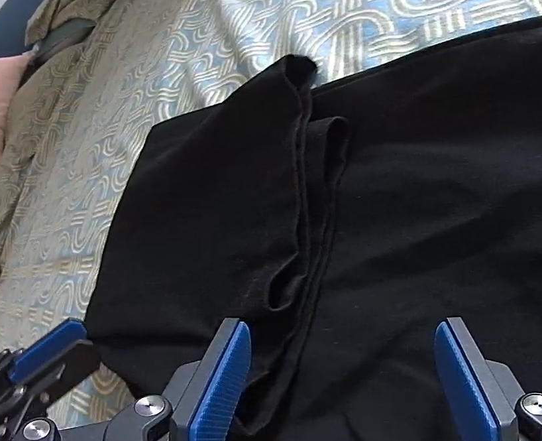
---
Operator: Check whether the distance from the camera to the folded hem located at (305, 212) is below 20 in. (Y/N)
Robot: Y.
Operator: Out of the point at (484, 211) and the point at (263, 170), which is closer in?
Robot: It looks like the point at (484, 211) is nearer.
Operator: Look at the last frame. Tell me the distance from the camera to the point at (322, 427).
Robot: Around 5.4 in.
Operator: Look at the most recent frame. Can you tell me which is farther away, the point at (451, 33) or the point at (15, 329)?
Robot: My answer is the point at (15, 329).
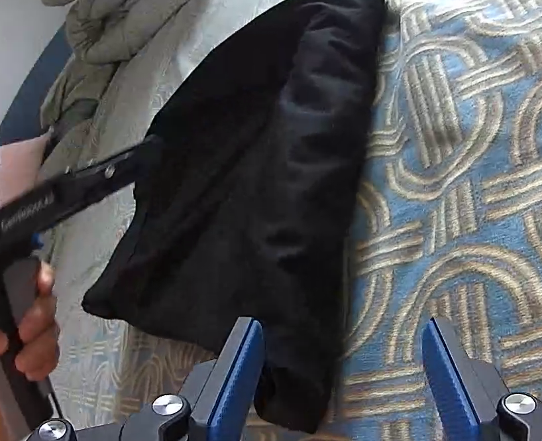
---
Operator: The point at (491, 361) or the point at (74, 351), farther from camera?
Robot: The point at (74, 351), by depth.
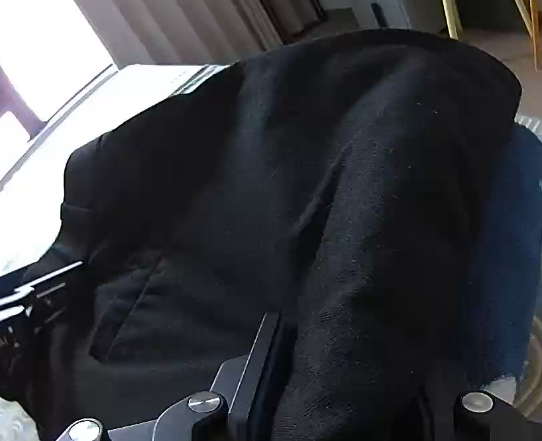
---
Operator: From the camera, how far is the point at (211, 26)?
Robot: Around 88.2 in.
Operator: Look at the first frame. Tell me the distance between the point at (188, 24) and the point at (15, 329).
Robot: About 17.8 in.
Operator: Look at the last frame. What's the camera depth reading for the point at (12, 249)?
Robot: That's 26.8 in.
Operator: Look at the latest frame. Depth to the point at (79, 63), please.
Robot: About 83.0 in.
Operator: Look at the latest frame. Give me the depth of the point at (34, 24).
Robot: It's about 73.9 in away.
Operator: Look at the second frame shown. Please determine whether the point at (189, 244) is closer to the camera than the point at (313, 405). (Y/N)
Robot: N.
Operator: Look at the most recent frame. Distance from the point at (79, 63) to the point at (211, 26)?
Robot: The distance is about 32.5 in.
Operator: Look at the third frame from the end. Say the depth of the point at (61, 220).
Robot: 18.6 in from the camera.
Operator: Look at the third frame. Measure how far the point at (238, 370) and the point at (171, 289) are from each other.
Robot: Roughly 3.8 in in a straight line.
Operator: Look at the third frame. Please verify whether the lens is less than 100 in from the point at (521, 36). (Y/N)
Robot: Y.
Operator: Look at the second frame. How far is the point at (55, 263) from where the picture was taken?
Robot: Maybe 31.9 in.
